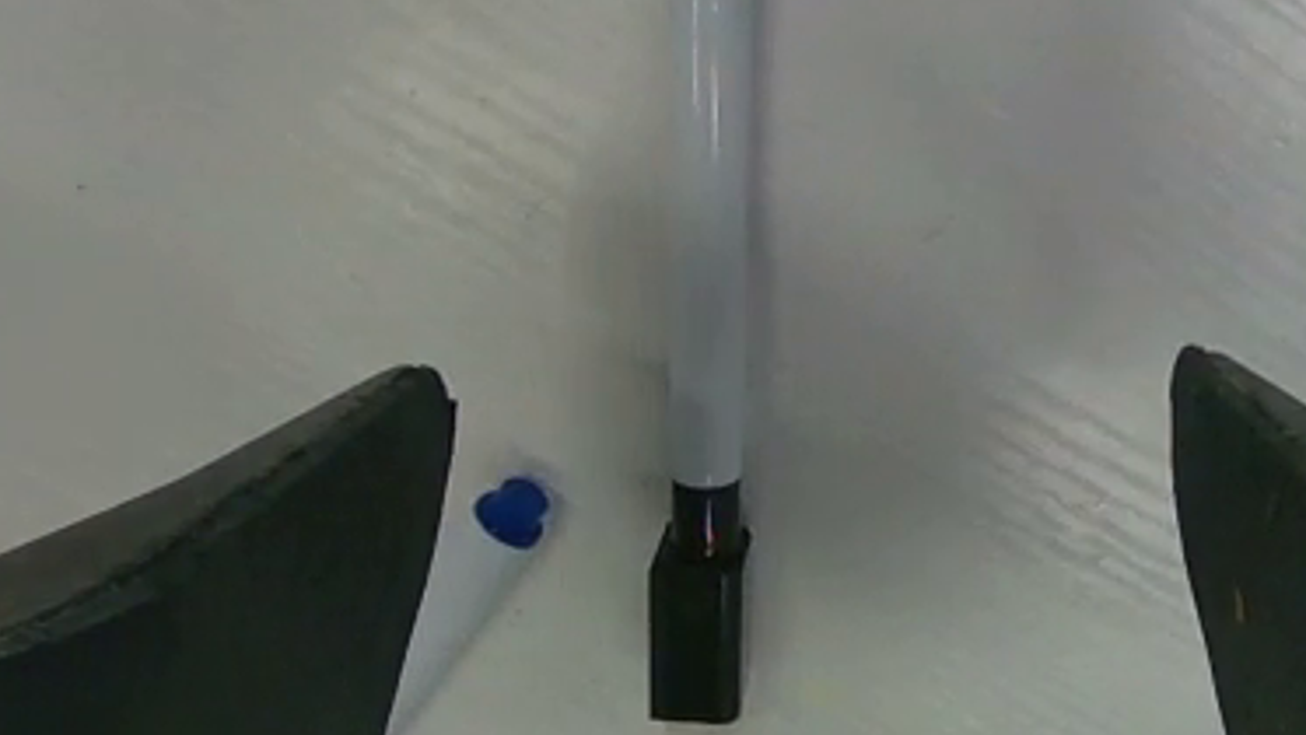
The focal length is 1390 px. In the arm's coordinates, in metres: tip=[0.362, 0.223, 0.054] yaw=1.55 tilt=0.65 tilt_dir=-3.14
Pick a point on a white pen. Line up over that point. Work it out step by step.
White pen: at (695, 596)
Spot straight below the gripper: (818, 313)
Error right in the image ≈ -0.017 m
Error up in the image ≈ -0.037 m
Image right, in the arm's axes = (cos(yaw), sin(yaw)) = (cos(1.55), sin(1.55)) = (0.021, 1.000)
Image up, in the arm's axes = (-sin(yaw), cos(yaw)) = (-1.000, 0.021)
Move = error right × image right + error up × image up = -0.017 × (0.021, 1.000) + (-0.037) × (-1.000, 0.021) = (0.037, -0.018) m
New position = tip + move = (0.362, 0.223) + (0.037, -0.018) = (0.399, 0.205) m
Distance to move = √(0.037² + (-0.018)²) = 0.041 m
Lined up to begin with (within 0.02 m)? 0.041 ≥ 0.02, so no
